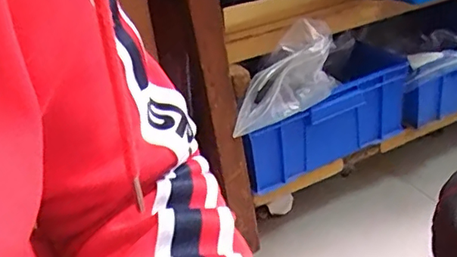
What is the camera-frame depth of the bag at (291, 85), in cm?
84.5
